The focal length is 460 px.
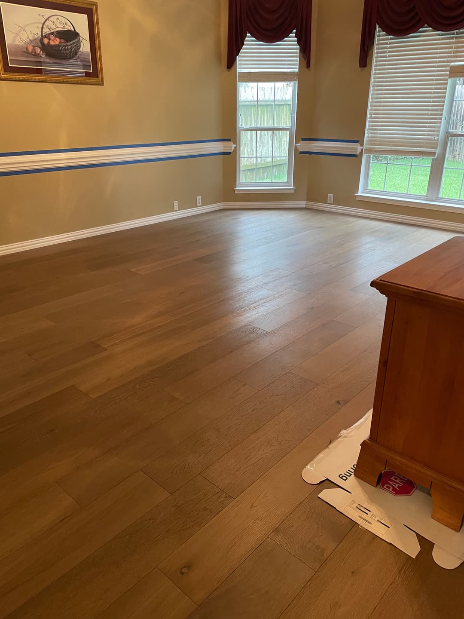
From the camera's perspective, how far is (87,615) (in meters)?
1.28

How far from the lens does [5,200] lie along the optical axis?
13.9ft

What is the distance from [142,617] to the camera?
1.27 meters

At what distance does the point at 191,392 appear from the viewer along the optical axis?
2.27 m

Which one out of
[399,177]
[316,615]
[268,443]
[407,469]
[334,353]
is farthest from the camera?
[399,177]

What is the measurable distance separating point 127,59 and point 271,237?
94.0 inches

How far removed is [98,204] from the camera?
4980 mm

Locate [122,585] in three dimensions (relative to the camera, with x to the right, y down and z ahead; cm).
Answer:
(-33, 82, 136)

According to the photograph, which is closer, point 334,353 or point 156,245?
point 334,353

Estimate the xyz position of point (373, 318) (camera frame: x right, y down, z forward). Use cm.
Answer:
(96, 6, 308)

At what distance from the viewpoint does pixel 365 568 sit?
141 cm

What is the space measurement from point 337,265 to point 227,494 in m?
2.83

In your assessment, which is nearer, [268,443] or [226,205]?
[268,443]

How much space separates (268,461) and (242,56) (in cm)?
531

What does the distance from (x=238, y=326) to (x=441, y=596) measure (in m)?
1.88

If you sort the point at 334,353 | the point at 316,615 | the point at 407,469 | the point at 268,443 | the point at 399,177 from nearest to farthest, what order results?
the point at 316,615
the point at 407,469
the point at 268,443
the point at 334,353
the point at 399,177

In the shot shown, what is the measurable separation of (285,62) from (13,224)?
3774 mm

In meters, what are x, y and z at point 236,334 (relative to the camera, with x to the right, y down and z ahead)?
(0.03, 0.16, 2.86)

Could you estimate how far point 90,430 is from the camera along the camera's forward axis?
6.59 ft

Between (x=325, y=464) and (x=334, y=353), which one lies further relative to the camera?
(x=334, y=353)

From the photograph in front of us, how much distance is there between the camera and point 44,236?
15.2 ft

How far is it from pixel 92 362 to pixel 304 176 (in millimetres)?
4622

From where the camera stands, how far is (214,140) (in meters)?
5.91
